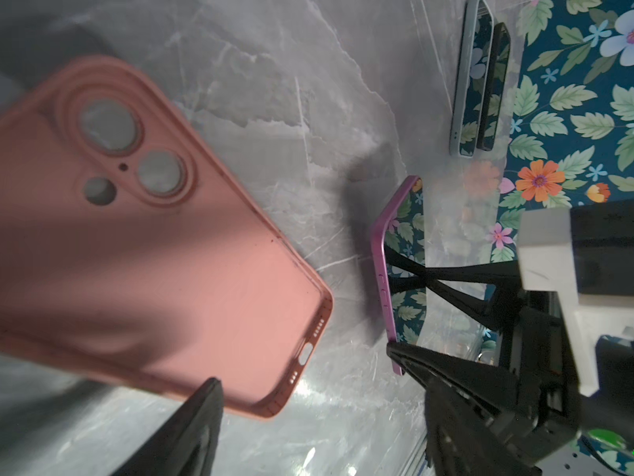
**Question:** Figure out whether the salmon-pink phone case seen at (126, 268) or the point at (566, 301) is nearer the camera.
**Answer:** The salmon-pink phone case seen at (126, 268)

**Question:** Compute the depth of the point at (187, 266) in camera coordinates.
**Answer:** 4.2 inches

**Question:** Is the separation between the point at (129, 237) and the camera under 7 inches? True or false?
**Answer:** True

